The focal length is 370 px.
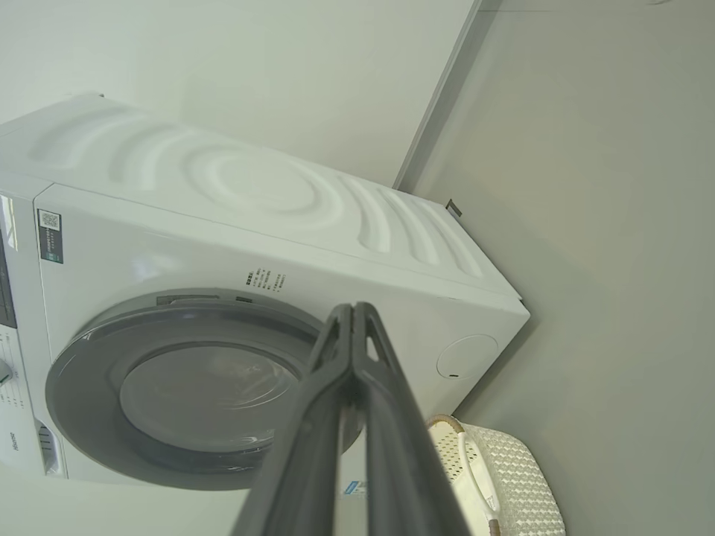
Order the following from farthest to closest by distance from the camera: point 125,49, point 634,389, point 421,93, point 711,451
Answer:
point 421,93 → point 125,49 → point 634,389 → point 711,451

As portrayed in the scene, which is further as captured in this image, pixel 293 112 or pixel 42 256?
pixel 293 112

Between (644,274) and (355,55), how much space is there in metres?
0.779

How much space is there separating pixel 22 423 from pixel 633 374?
2.559ft

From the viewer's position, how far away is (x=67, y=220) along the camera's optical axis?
1.151ft

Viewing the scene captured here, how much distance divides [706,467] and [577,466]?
14.4cm

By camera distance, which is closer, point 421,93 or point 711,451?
point 711,451

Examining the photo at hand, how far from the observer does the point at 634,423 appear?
400 millimetres

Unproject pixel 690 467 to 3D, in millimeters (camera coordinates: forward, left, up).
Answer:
(343, -321, -192)

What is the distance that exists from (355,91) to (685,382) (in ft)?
2.837

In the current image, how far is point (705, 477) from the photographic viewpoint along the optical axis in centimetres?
33.0

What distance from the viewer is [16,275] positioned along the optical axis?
1.224ft

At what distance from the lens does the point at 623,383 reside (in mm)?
421

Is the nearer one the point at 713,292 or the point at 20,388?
the point at 713,292

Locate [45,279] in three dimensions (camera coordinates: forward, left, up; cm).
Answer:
(37.8, 32.6, -1.2)

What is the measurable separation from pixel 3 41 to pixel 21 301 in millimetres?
724

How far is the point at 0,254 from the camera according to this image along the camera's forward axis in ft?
1.182

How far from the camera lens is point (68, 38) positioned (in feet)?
2.477

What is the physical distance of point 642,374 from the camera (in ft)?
1.321

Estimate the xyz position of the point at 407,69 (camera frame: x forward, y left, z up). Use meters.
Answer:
(0.925, -0.125, 0.500)

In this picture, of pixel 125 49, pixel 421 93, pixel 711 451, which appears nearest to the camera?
pixel 711 451

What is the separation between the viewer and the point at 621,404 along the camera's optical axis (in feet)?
1.369

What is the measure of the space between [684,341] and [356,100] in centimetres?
83.2
